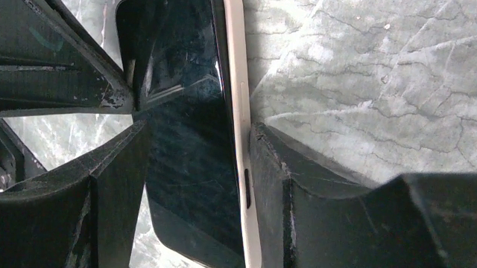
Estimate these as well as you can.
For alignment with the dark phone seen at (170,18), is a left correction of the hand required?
yep
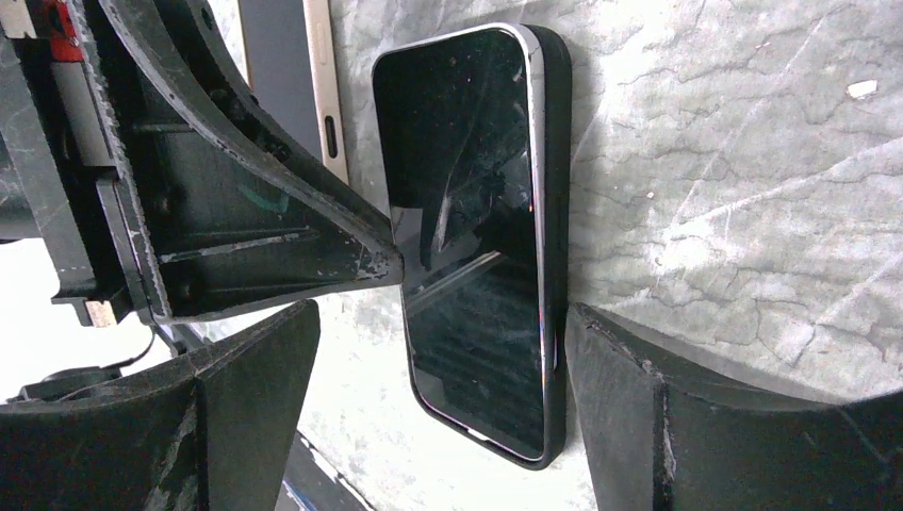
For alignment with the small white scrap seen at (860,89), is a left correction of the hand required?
nope
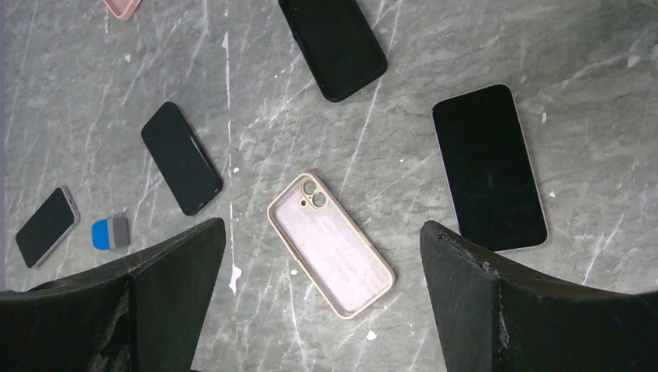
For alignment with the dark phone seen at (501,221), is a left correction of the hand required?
nope
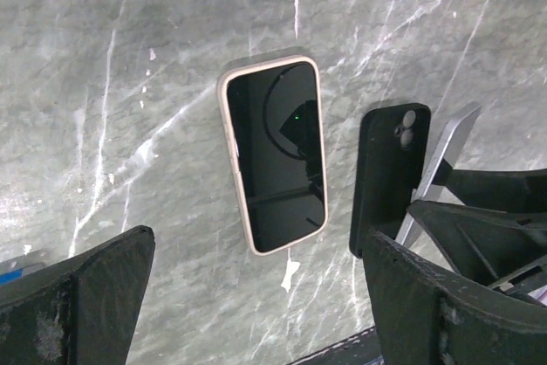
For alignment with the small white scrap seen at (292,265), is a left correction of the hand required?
nope
